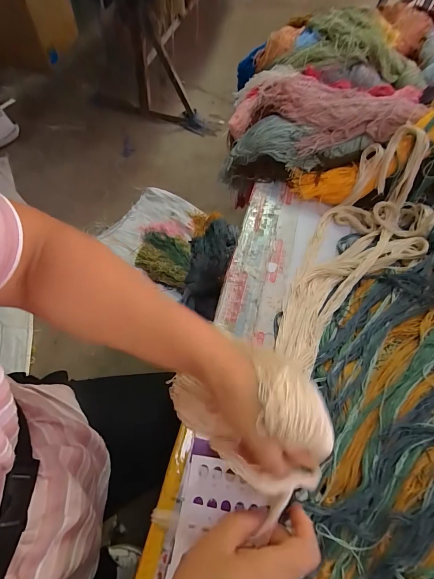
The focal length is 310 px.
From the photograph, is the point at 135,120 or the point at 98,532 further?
the point at 135,120

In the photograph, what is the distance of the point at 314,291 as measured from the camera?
1.377ft

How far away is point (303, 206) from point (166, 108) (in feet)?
5.00

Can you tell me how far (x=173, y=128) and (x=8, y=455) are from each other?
65.11 inches

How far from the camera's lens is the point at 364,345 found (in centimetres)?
36.6

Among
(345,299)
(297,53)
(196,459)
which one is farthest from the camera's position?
(297,53)

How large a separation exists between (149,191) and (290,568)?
128.1cm

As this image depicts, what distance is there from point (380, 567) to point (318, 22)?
2.773 feet

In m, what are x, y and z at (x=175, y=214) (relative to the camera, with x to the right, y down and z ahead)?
(-0.171, -0.310, 1.281)

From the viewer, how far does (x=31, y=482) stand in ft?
0.95

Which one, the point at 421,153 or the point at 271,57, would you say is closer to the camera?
the point at 421,153

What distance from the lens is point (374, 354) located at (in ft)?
1.16

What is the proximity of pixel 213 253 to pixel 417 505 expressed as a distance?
0.93 meters

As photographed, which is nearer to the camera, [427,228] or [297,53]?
[427,228]

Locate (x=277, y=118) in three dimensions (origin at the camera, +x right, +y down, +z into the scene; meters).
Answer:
(0.098, -0.277, 0.507)

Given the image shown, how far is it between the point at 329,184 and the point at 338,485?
415 millimetres

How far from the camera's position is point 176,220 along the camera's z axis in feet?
4.20

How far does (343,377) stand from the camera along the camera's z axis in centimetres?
35.0

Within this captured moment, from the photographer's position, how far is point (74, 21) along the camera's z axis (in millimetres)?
1453

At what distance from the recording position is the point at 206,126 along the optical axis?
1615 mm

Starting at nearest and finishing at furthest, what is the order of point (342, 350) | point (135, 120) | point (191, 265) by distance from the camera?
point (342, 350), point (191, 265), point (135, 120)

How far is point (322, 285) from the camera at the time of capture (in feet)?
1.39

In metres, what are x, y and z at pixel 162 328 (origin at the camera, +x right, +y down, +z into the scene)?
(-0.047, 0.035, 0.268)
